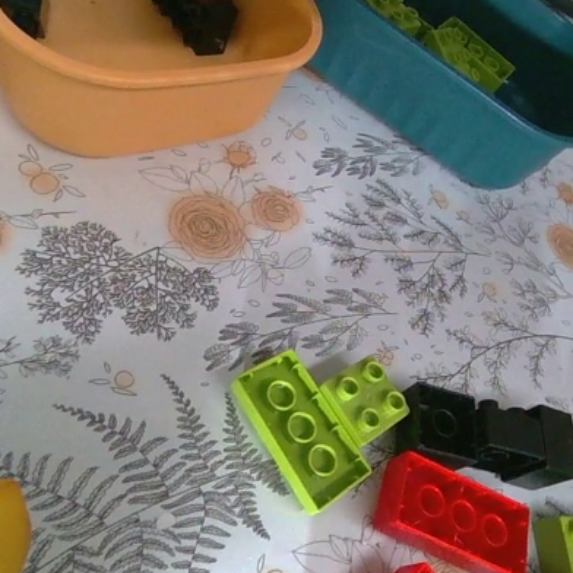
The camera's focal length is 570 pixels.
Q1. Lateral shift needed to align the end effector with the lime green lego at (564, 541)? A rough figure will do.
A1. 12 cm right

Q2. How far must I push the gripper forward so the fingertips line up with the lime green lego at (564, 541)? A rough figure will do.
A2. 11 cm

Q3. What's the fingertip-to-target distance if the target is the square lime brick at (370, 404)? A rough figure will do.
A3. 16 cm

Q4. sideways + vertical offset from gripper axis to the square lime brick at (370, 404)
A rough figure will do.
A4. 3 cm right, then 8 cm down

